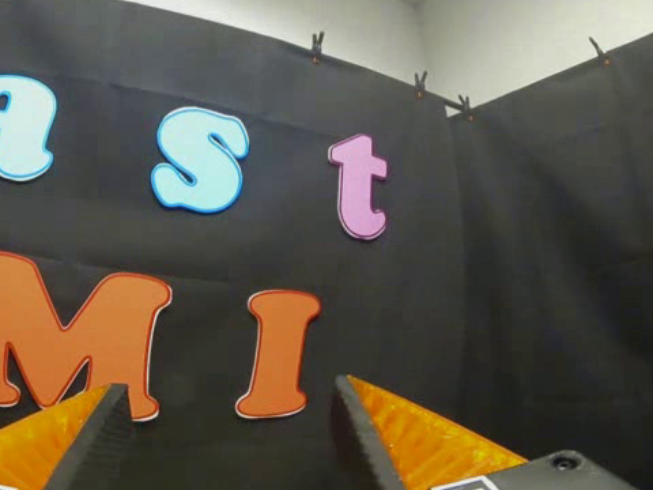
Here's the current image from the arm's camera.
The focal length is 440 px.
- the surface at (551, 86) camera range: 1153 mm.
- depth offset the surface at (448, 90) relative to the surface at (465, 238): 926 mm.
- measured depth of the surface at (282, 251): 863 mm.
- the surface at (245, 119) camera range: 890 mm.
- the surface at (514, 59) observed depth: 1800 mm.
